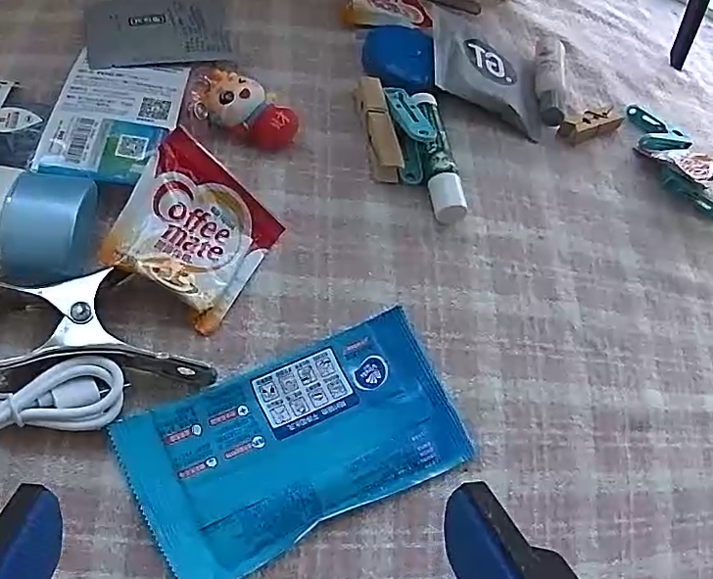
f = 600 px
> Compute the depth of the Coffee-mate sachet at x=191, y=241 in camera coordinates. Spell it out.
nine inches
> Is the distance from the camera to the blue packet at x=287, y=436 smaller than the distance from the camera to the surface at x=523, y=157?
yes
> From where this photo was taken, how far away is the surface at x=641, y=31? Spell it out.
eighteen inches
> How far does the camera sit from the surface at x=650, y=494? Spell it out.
ten inches
